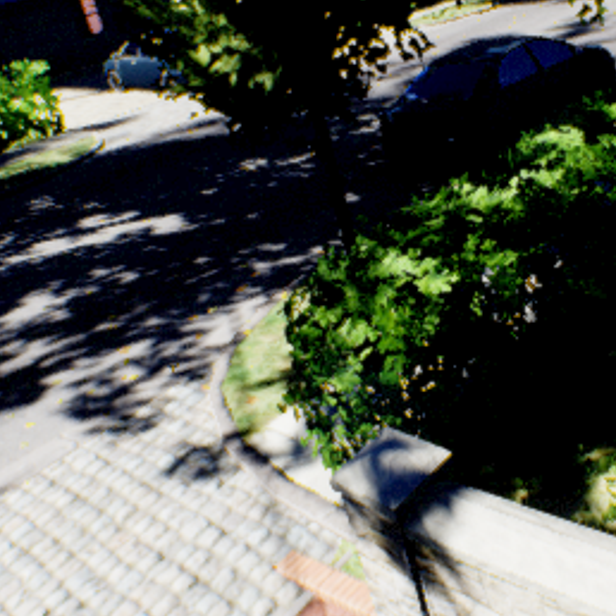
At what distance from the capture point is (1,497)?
7.29 metres

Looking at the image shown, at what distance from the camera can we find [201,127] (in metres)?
17.7

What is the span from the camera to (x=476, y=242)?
5.21 metres

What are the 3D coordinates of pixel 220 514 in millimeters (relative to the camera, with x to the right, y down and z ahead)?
(-585, 1532, 6213)

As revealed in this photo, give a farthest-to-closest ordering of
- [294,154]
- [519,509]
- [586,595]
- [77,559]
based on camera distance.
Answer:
[294,154], [77,559], [519,509], [586,595]

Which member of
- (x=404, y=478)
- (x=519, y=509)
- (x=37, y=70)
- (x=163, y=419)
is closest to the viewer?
(x=519, y=509)

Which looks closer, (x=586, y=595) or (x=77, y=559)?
(x=586, y=595)

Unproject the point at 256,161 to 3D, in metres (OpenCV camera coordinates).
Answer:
(-0.84, -2.78, 14.48)

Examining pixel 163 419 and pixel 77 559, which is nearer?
pixel 77 559

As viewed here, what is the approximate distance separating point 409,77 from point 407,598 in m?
15.7

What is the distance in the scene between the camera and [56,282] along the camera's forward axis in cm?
1141

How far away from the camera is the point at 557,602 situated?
3.23 metres

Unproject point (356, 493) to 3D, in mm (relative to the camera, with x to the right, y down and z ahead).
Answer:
(275, 895, 3884)

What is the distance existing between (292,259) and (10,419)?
366 cm

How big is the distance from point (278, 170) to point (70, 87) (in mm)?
15812

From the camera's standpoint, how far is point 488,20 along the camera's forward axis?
22.6 metres

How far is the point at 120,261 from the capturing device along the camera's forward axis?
11.6 m

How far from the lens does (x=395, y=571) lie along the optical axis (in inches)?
160

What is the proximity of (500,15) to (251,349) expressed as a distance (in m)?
18.9

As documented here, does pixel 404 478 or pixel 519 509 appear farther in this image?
pixel 404 478

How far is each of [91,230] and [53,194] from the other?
2.92 metres

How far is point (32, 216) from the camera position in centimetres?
1460

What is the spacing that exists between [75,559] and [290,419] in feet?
6.18
